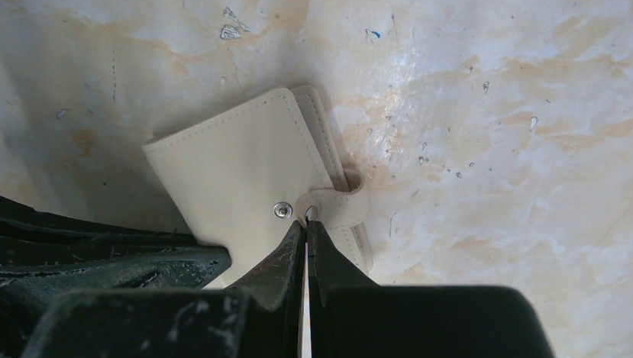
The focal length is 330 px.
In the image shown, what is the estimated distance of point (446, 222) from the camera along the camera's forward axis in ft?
0.57

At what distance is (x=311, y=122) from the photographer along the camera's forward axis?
0.14 meters

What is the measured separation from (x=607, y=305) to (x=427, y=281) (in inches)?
4.59

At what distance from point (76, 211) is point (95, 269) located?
6.4cm

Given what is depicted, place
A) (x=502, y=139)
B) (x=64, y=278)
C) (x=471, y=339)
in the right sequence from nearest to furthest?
(x=471, y=339)
(x=64, y=278)
(x=502, y=139)

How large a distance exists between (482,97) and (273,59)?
93mm

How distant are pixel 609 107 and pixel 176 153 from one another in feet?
0.64

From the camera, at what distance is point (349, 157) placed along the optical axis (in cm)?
15.8

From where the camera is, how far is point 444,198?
0.17m

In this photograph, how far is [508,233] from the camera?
0.18m

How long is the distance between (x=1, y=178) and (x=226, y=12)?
14.0cm

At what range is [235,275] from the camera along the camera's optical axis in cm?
17.5

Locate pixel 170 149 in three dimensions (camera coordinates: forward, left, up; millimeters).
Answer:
(144, 64, 13)

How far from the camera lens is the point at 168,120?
149mm

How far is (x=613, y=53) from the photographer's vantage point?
0.448ft

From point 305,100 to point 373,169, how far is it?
4.7cm

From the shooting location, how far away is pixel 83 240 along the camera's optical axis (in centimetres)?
13.4

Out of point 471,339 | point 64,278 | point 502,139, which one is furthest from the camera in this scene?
point 502,139

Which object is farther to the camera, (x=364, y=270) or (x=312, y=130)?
(x=364, y=270)

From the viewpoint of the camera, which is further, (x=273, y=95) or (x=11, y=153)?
(x=11, y=153)

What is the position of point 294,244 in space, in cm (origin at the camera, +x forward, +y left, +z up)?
(11.0, 0.7, -2.2)

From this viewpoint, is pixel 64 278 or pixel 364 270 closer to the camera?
pixel 64 278

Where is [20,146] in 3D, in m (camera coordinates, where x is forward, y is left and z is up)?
(0.155, 0.140, 0.016)
